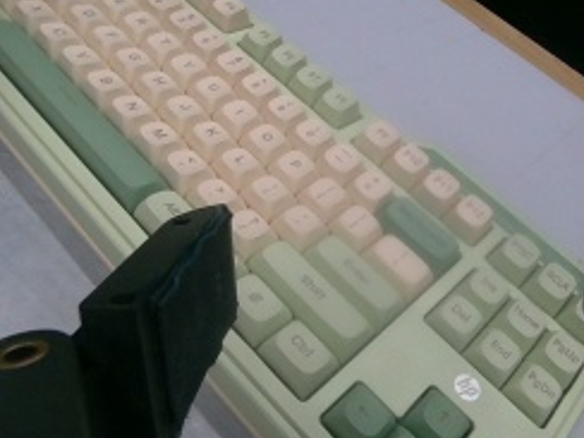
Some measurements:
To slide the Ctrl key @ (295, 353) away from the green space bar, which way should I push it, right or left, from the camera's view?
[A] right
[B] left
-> A
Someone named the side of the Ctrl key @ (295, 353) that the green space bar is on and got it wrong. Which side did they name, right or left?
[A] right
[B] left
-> A
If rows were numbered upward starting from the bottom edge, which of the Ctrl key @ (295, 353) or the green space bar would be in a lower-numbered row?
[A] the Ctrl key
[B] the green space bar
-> A
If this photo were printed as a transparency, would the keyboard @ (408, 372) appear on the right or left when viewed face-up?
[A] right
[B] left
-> A
